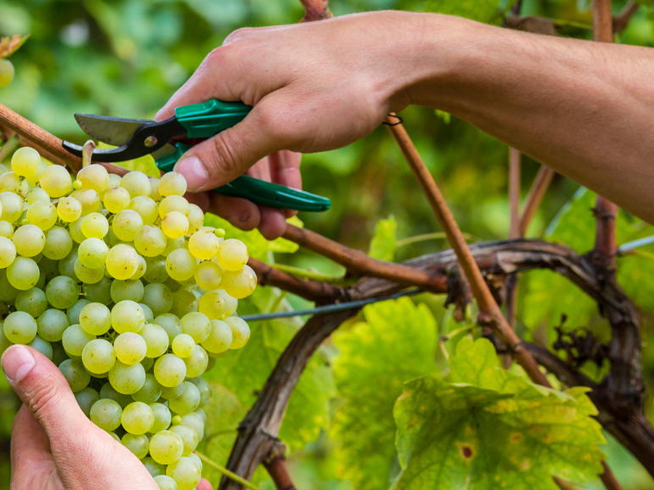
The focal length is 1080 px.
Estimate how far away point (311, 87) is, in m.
0.700
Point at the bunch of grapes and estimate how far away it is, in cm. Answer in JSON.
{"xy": [107, 303], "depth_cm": 65.5}
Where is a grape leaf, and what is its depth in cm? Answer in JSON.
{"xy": [482, 462], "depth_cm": 89.1}
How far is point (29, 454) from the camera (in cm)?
67.2
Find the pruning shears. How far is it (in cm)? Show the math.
Pixel: (180, 140)
Edges: (76, 114), (330, 201)
Apparent size = sqrt((330 - 76)^2 + (201 - 114)^2) = 268 px
Actual size ≈ 17.6 cm
Distance = focal length * actual size / apparent size = 1080 * 17.6 / 268 = 70.9 cm
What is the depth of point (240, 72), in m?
0.695
